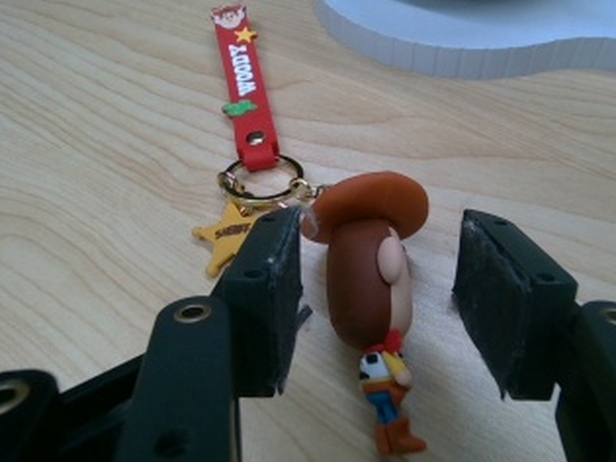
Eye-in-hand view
**Which of the two, the spot at pixel (167, 57) or the spot at pixel (311, 157), is further from the camera?**
the spot at pixel (167, 57)

**In this picture, how far from the camera is the spot at pixel (448, 49)?**
roughly 17.8 cm

**Please determine how far apart the spot at pixel (311, 157) and the spot at pixel (448, 49) are.**
roughly 7.7 cm

**Distance from camera to the spot at pixel (591, 51): does it exceed 40 cm? Reply YES or NO.**
NO

**Give the depth of the spot at pixel (34, 280) relative to the camera.**
roughly 15.6 cm

**Is the separation between the spot at pixel (585, 77) and the camera under 10 cm? Reply YES or NO.**
NO

**Calculate the distance from the spot at pixel (34, 280) to the spot at pixel (591, 51).**
roughly 23.9 cm

**Work out how far the spot at pixel (167, 57) is from the spot at pixel (49, 239).**
roughly 11.0 cm

